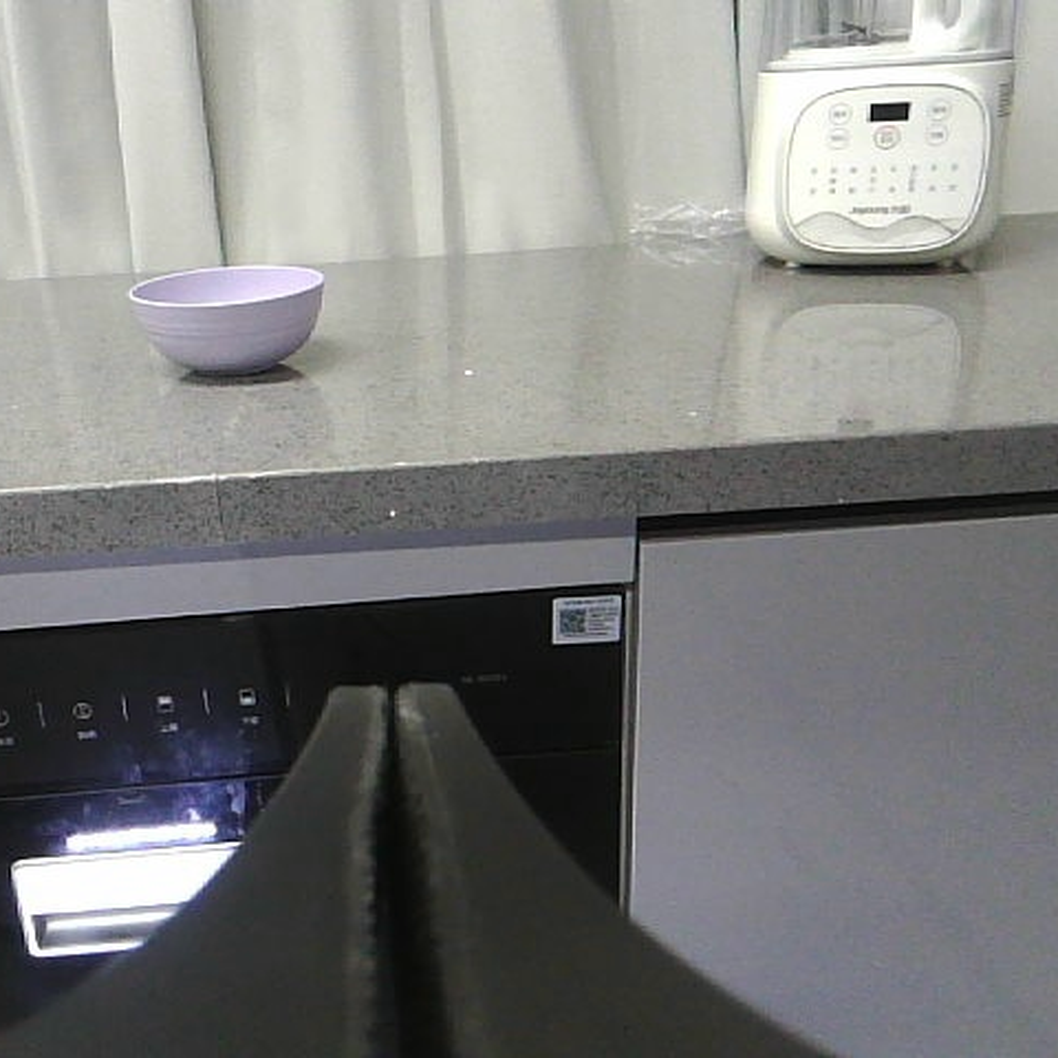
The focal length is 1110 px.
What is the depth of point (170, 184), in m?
1.13
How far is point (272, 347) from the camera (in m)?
0.72
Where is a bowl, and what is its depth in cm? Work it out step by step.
Pixel: (221, 320)
Edges: (137, 319), (316, 319)
Size in the image = 316 - 137 = 179 px
Real size: about 11.6 cm
Distance from the camera = focal length * real size / size in the image = 1110 * 11.6 / 179 = 71.9 cm
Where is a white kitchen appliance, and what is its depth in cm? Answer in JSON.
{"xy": [882, 93], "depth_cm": 88.1}
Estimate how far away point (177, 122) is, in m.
1.11
